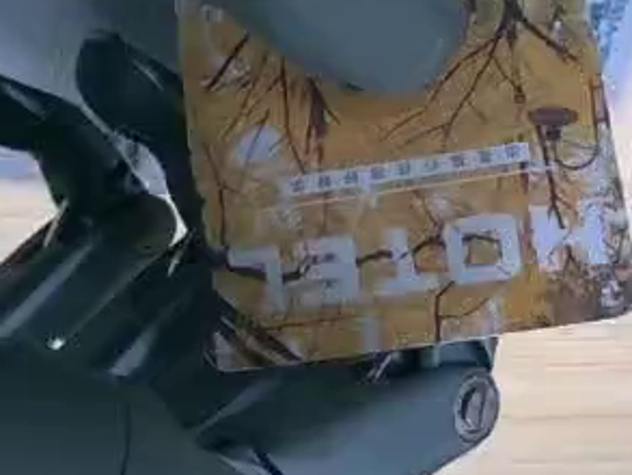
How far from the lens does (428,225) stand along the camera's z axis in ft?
0.40

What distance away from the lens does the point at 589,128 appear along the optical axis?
12.1 cm

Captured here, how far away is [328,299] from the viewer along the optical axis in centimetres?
12.4

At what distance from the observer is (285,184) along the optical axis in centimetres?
12.5

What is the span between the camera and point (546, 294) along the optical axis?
12.1 cm

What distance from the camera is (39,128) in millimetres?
155

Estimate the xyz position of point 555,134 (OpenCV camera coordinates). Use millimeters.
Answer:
(32, -14, 121)

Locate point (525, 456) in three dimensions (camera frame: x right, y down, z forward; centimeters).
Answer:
(6.6, 6.8, 28.7)

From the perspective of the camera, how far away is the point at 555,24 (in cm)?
12.1

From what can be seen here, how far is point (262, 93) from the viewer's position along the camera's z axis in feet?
0.41

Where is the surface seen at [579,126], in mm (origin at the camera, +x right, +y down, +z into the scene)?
(35, -15, 121)

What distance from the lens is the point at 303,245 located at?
0.407 ft
